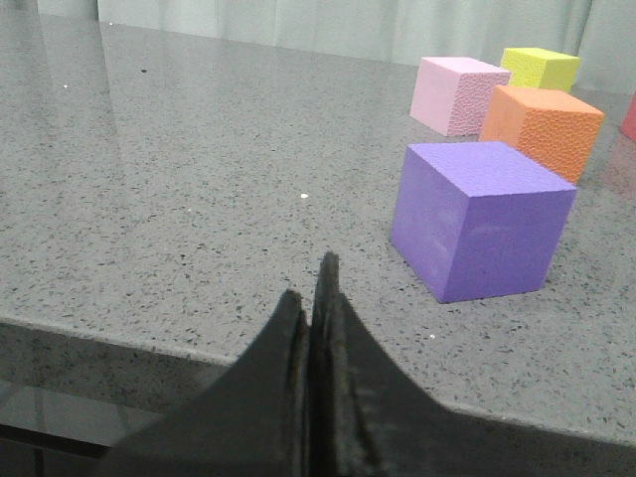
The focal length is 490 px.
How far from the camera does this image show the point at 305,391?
0.324 ft

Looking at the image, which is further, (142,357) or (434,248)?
(434,248)

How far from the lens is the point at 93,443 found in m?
0.224

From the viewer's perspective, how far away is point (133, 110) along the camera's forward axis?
0.439m

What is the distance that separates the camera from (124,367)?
0.656ft

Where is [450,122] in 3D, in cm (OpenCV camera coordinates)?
(12.3, -8.7, 45.6)

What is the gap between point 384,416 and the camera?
0.066 metres

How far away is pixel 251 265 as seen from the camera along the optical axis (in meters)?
0.249

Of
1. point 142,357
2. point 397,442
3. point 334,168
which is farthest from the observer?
point 334,168

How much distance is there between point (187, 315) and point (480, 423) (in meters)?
0.126

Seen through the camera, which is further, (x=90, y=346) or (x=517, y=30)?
(x=517, y=30)

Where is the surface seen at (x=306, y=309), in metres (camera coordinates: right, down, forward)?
(-0.006, 0.044, 0.230)

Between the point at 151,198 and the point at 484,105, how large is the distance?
0.318 metres

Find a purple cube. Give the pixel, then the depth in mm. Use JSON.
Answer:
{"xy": [479, 218], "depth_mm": 218}

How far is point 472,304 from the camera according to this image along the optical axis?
239 millimetres

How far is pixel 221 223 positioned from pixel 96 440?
123 millimetres

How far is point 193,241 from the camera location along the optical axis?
263mm

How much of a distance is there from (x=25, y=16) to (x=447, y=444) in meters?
0.932
